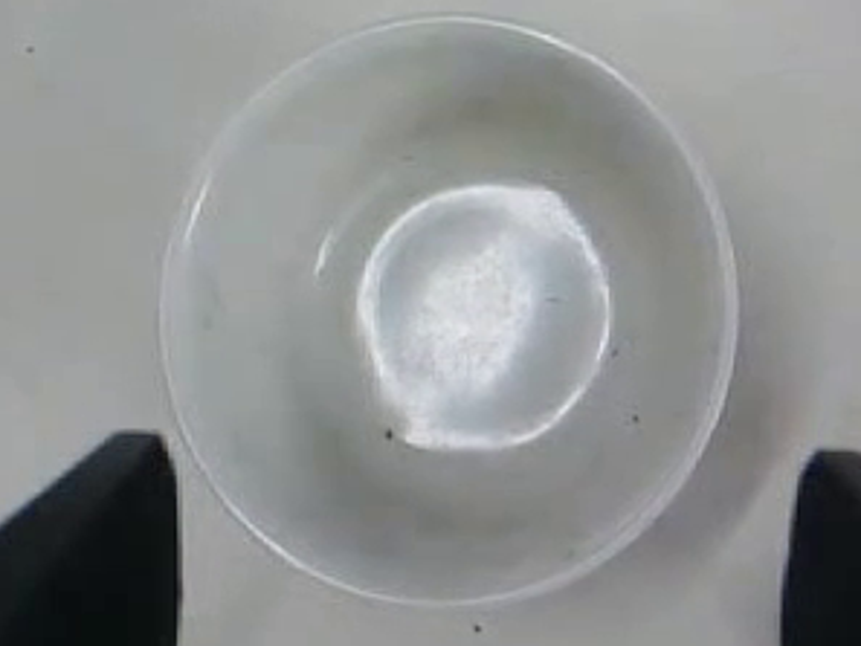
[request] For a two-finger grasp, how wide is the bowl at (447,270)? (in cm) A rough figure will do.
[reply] 12 cm
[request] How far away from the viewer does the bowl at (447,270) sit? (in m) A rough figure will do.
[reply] 0.35 m
